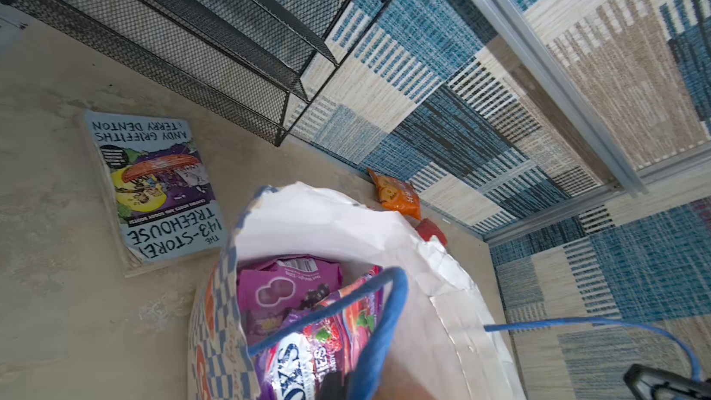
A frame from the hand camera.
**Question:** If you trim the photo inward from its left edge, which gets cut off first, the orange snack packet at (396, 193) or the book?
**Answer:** The book.

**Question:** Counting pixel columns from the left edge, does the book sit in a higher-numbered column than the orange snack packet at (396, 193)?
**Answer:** No.

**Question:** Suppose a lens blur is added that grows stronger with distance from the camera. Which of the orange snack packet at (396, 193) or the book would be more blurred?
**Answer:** The orange snack packet.

